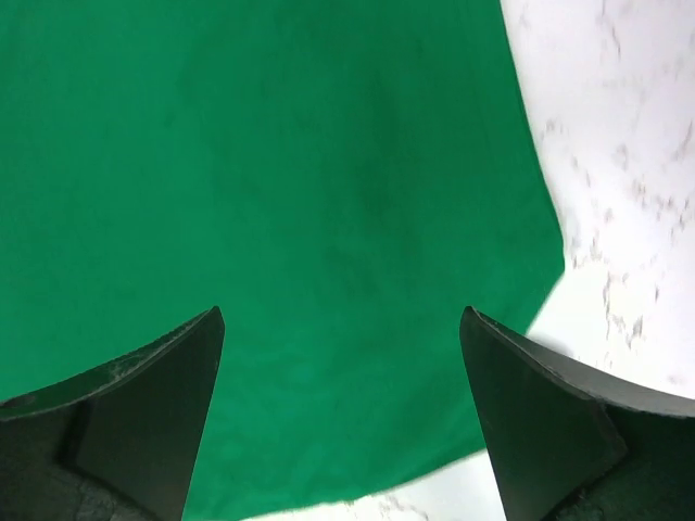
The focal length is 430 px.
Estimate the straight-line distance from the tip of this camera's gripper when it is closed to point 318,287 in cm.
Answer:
11.7

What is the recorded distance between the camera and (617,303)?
241 millimetres

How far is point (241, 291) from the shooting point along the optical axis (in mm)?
273

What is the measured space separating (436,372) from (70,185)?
0.264 meters

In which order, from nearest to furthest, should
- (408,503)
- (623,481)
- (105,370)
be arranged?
(623,481) < (105,370) < (408,503)

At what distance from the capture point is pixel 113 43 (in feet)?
0.808

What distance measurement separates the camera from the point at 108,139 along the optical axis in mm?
261

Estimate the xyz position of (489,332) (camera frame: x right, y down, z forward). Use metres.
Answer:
(0.041, 0.020, 0.121)

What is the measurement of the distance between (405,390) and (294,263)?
108mm

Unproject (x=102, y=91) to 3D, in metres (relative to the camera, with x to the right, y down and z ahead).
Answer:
(-0.147, -0.103, 0.254)

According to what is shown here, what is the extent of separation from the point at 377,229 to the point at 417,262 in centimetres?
3.1

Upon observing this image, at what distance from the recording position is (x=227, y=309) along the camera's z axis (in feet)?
0.913

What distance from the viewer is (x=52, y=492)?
6.5 centimetres

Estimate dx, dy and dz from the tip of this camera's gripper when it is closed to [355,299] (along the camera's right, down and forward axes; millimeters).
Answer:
(8, 2, 114)

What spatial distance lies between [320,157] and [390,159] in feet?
0.131

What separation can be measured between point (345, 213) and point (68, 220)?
7.35 inches

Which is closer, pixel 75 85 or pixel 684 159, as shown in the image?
pixel 684 159

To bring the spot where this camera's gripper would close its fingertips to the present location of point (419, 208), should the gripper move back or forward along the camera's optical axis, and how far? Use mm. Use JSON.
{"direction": "forward", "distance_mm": 95}

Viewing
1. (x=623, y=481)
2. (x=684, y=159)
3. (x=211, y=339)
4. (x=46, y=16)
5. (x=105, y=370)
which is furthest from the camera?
(x=46, y=16)

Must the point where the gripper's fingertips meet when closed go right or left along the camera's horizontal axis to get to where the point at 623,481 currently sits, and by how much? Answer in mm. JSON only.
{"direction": "right", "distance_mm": 44}

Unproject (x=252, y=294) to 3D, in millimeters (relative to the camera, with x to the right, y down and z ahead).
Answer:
(-60, 21, 273)

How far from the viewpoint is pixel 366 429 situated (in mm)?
285

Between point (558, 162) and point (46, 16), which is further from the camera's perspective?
point (46, 16)

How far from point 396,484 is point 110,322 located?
0.755ft

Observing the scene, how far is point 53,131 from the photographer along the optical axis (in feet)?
0.871

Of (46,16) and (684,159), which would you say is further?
(46,16)

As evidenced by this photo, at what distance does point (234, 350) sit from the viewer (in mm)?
285
